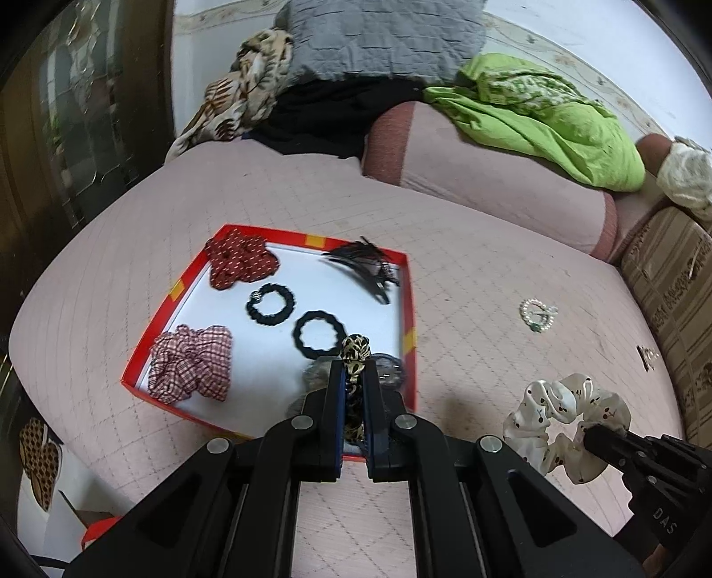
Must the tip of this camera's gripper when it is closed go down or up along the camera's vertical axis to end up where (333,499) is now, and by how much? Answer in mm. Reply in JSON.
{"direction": "down", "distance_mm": 130}

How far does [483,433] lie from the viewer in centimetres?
23.3

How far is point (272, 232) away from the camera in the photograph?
360mm

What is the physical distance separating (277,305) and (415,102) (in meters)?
0.654

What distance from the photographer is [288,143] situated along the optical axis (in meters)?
0.620

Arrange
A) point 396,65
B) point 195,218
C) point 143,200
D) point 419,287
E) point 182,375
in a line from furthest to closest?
point 396,65
point 143,200
point 195,218
point 419,287
point 182,375

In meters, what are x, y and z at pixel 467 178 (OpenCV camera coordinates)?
(0.275, -0.290, 0.584)

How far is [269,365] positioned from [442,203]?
52.3 cm

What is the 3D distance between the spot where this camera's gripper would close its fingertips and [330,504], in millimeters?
142

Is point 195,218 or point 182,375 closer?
point 182,375

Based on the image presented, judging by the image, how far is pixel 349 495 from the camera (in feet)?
0.598

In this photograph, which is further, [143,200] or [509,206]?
[509,206]

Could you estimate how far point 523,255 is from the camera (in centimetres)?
48.3

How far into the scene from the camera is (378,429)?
0.249ft

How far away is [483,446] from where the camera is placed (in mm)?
62

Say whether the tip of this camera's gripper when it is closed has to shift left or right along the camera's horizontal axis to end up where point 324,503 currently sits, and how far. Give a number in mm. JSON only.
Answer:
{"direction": "left", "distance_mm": 24}

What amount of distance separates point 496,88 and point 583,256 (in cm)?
50.4

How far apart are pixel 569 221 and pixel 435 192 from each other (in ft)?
1.311

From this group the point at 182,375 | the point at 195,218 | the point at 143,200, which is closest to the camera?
the point at 182,375

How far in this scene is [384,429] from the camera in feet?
0.248

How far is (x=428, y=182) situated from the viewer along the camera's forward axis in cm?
61.1

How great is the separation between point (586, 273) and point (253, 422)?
2.441ft

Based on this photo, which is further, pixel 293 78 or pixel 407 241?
pixel 293 78

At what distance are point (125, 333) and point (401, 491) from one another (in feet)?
1.114

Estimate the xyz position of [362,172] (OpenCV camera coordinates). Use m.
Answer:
(0.023, -0.326, 0.662)

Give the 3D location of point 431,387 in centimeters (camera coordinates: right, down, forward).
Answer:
(8.0, 9.4, 26.6)

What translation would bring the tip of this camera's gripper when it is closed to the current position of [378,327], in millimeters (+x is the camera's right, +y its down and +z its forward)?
(27, -2, 174)
